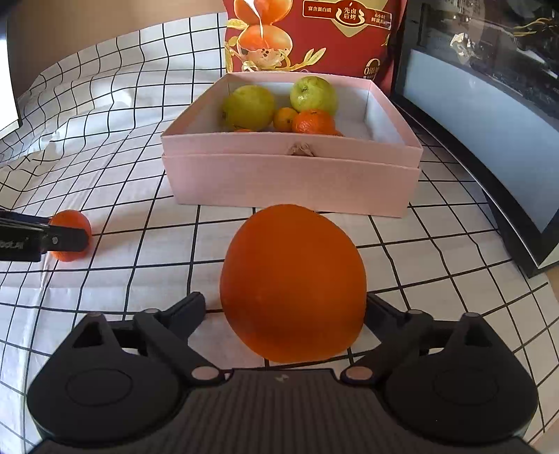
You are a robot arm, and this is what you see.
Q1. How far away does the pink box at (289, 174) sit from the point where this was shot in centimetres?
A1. 18.7 cm.

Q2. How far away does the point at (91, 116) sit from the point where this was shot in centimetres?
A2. 31.5 cm.

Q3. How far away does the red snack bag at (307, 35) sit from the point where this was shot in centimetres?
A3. 26.3 cm.

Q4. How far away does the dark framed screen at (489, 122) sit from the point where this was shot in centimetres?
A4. 18.5 cm.

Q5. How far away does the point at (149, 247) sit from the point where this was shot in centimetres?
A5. 18.7 cm.

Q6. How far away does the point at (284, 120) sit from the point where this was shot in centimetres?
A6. 27.8 cm.

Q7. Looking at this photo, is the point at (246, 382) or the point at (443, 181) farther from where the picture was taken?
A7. The point at (443, 181).

